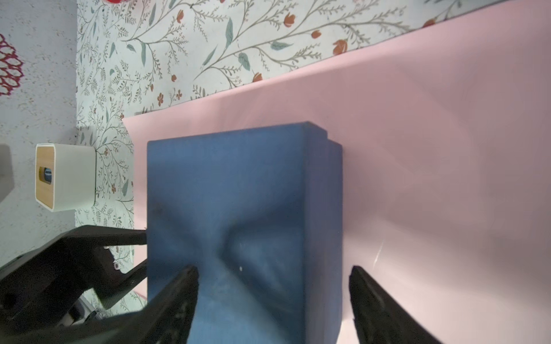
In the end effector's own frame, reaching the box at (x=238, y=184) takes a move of 0.017 metres left, 0.037 metres up and 0.021 metres forward.
